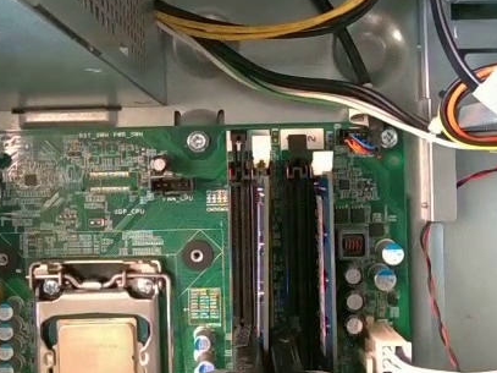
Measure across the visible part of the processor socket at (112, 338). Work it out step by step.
True size ≈ 4.9 cm
Edge pixels: (36, 344), (170, 334)
Apparent size = √((170 − 36)² + (344 − 334)²) = 134 px
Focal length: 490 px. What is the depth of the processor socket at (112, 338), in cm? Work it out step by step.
Depth = focal length × true size / apparent size = 490 × 4.9 / 134 = 17.9 cm
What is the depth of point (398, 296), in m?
0.178
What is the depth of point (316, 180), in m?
0.167
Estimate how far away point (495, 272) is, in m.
0.197
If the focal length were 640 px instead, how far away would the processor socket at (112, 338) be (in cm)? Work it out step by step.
Depth = focal length × true size / apparent size = 640 × 4.9 / 134 = 23.4 cm
